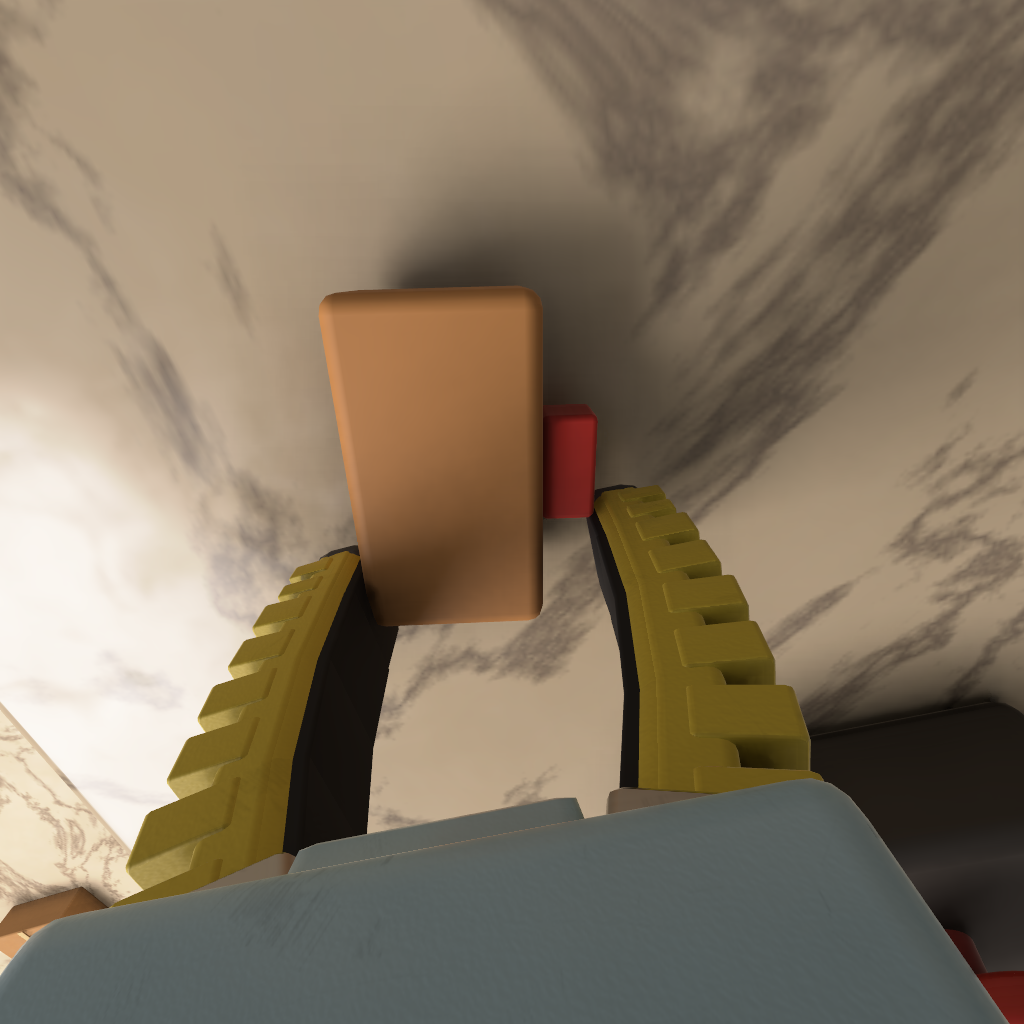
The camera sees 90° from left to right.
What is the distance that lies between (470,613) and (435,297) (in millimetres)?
74

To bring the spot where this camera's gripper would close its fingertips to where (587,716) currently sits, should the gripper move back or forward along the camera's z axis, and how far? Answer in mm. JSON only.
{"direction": "forward", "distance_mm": 53}

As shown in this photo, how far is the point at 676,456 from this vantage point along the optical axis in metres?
0.150

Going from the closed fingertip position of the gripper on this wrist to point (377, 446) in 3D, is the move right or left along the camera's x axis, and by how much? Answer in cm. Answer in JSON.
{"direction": "left", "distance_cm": 2.2}

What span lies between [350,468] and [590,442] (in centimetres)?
5.4

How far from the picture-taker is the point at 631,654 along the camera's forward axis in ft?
0.266

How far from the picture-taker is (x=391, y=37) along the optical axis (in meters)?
0.108

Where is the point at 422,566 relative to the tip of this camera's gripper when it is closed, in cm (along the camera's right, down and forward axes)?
(-1.5, -0.3, -1.6)

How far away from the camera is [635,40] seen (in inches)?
4.33

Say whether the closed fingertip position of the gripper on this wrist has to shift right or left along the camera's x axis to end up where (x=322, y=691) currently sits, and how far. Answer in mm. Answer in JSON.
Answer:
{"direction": "left", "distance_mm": 27}

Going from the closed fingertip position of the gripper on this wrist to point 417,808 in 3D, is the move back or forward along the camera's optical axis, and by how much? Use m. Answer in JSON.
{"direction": "forward", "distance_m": 0.071}

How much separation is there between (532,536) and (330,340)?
60 mm

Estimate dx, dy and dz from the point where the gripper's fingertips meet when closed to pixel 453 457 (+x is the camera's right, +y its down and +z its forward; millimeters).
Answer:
(-6, -28, -27)

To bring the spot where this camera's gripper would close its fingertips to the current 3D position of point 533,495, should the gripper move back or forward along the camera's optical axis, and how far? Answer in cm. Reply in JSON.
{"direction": "back", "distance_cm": 2.2}

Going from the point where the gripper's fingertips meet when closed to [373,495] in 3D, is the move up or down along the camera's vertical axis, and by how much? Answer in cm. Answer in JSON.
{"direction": "up", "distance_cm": 2.0}

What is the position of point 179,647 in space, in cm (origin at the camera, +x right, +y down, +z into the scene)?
(-11.2, 4.6, 17.2)

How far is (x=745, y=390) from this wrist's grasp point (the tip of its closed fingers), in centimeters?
8.7

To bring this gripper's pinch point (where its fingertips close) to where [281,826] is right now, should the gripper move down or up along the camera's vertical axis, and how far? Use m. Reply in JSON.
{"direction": "down", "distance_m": 0.025}

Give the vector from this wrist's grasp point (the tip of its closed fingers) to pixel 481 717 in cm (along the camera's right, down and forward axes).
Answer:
(-0.5, 6.0, 5.1)

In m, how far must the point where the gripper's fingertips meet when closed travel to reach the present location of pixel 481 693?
0.068
